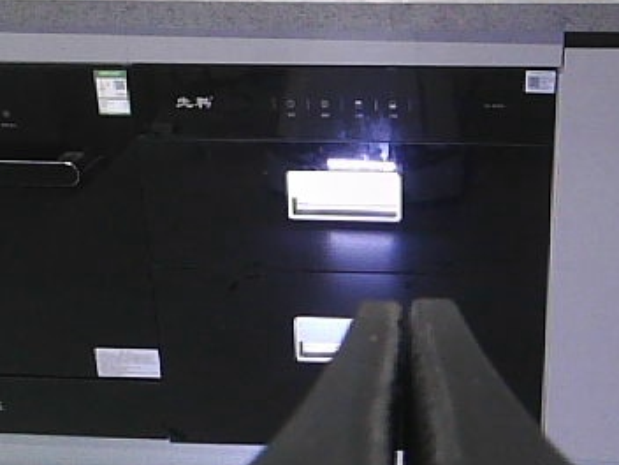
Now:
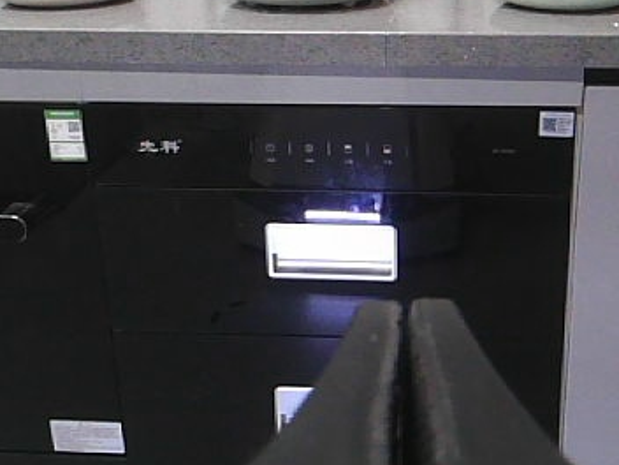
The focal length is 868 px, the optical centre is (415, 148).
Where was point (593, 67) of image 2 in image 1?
[571, 31]
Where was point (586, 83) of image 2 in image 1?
[565, 45]
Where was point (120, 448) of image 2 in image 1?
[156, 373]
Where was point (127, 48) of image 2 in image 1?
[167, 15]
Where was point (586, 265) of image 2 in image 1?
[567, 206]
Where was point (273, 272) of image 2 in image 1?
[293, 214]
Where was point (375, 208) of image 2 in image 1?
[382, 157]
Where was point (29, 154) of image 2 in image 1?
[80, 109]
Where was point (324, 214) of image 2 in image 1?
[337, 162]
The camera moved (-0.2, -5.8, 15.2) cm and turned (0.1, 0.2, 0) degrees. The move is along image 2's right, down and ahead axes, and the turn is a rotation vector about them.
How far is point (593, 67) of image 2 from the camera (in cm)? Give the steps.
Match in image 1: (571, 31)
Lens distortion: small
With the camera's turn undone = (571, 31) rotated by (-0.1, -0.2, 0) degrees = (568, 33)
Shift in y = 33 − 67 = -34 px
Pixels from centre = 33 − 148 = -115 px
Depth = (focal length × move down − pixels from centre × move ahead) / shift = (868 × (-5.8) − (-115) × 15.2) / (-34) = (-5034.4 − (-1748)) / (-34) = -3286.4 / (-34) = 96.7 cm
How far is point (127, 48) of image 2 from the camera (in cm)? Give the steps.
Match in image 1: (167, 15)
Lens distortion: small
With the camera's turn undone = (167, 15) rotated by (-0.1, -0.2, 0) degrees = (164, 16)
Shift in x = 164 − 127 = 37 px
Pixels from centre = 164 − 415 = -251 px
Depth = (focal length × move right − pixels from centre × move ahead) / shift = (868 × (-0.2) − (-251) × 15.2) / 37 = (-173.6 − (-3815.2)) / 37 = 3641.6 / 37 = 98.4 cm
